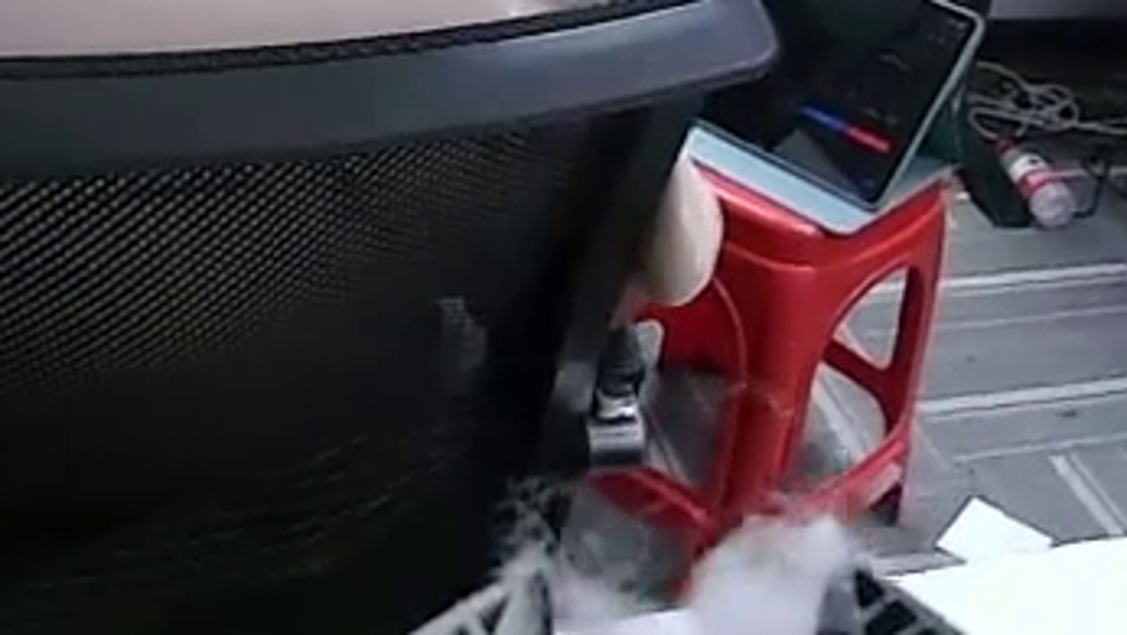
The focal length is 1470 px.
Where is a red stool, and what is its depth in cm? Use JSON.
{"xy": [763, 320], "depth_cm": 132.4}
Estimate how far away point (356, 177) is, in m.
0.503
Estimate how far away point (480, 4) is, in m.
0.491
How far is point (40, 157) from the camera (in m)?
0.414
